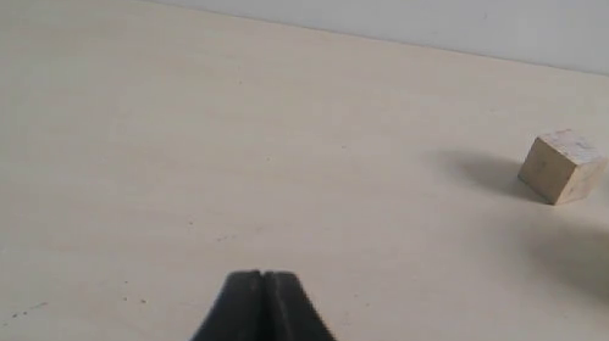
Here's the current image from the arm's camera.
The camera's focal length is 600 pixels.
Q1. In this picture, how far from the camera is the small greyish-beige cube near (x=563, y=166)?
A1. The small greyish-beige cube near (x=563, y=166) sits about 449mm away.

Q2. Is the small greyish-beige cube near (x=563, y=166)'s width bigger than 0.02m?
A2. Yep.

